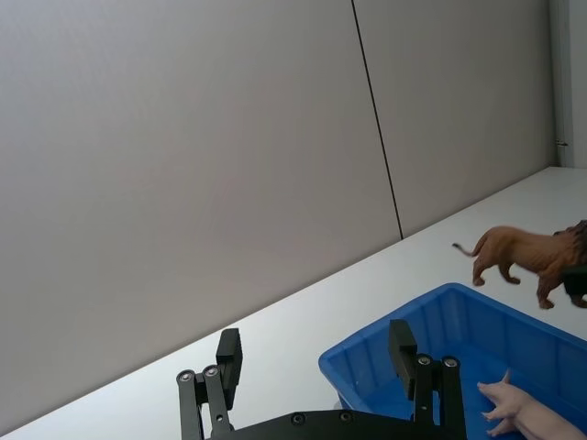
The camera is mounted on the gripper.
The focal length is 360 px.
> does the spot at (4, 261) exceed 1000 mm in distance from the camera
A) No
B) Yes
A) No
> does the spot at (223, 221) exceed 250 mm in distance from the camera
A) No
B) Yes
B) Yes
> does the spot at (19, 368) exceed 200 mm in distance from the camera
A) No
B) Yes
B) Yes
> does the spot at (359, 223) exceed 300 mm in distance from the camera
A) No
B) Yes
B) Yes
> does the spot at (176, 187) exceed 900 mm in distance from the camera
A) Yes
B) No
B) No
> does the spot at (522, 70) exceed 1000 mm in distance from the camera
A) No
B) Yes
A) No
